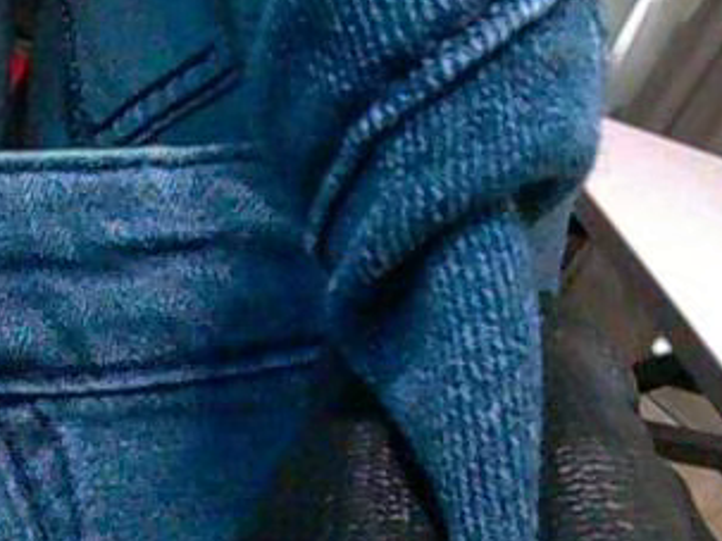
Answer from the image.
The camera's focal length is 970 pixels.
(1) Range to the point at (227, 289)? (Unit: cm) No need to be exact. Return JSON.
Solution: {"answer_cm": 10}
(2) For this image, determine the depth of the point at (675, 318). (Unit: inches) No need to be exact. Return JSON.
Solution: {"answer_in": 19}
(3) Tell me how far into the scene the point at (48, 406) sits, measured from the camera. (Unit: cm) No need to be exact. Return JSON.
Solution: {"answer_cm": 10}
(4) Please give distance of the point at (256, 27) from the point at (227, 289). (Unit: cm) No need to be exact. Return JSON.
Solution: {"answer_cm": 4}
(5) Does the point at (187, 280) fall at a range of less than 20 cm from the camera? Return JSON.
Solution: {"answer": true}
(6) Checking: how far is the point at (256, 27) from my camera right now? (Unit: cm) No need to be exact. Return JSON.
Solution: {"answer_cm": 7}
